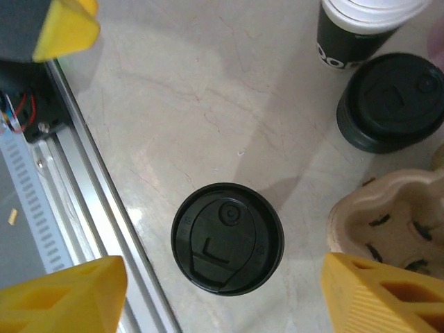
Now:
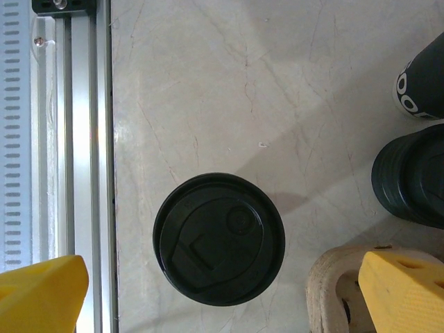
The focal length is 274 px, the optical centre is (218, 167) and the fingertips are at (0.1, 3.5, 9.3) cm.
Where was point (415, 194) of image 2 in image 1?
[372, 128]
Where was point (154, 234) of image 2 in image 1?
[174, 257]
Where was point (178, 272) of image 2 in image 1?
[203, 277]
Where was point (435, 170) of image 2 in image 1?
[374, 101]
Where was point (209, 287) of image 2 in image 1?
[232, 277]
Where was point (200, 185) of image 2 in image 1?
[192, 202]
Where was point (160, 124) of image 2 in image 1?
[154, 177]
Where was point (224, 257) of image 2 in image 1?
[232, 247]
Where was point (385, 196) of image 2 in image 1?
[358, 142]
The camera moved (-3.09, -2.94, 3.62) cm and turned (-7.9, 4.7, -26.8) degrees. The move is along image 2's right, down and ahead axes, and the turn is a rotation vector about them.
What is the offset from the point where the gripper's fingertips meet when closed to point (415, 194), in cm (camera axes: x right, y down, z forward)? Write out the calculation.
Match in image 1: (372, 128)
Lens distortion: small
Without the rotation = (372, 128) rotated by (7.9, -4.7, 26.8) degrees = (355, 160)
Disparity in x = 355 - 415 = -60 px
Pixels from centre = 355 - 218 = 137 px
Depth = (focal length * move right - pixels from centre * move ahead) / disparity = (274 * (-3.09) - 137 * 3.62) / (-60) = (-846.66 - 495.94) / (-60) = -1342.6 / (-60) = 22.4 cm
Right of the camera ≈ 16.3 cm
Down from the camera ≈ 2.2 cm
Offset = (right, down, depth) - fingertips = (16.3, 2.2, 22.4) - (0.1, 3.5, 9.3) = (16.2, -1.3, 13.1) cm
If I closed now, would that point be between the fingertips? no
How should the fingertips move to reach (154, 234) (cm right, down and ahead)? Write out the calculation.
Match in image 1: (174, 257)
Lens distortion: small
Without the rotation = (174, 257) rotated by (7.9, -4.7, 26.8) degrees = (126, 185)
Disparity in y = 185 - 234 = -49 px
Pixels from centre = 185 - 167 = 18 px
Depth = (focal length * move down - pixels from centre * move ahead) / disparity = (274 * (-2.94) - 18 * 3.62) / (-49) = (-805.56 - 65.16) / (-49) = -870.72 / (-49) = 17.8 cm
Right of the camera = (x - centre x) * depth / focal length = (154 - 218) * 17.8 / 274 = -4.2 cm
Down from the camera = (y - centre y) * depth / focal length = (234 - 167) * 17.8 / 274 = 4.4 cm
Offset = (right, down, depth) - fingertips = (-4.2, 4.4, 17.8) - (0.1, 3.5, 9.3) = (-4.3, 0.9, 8.5) cm
If I closed now, would that point be between the fingertips? no
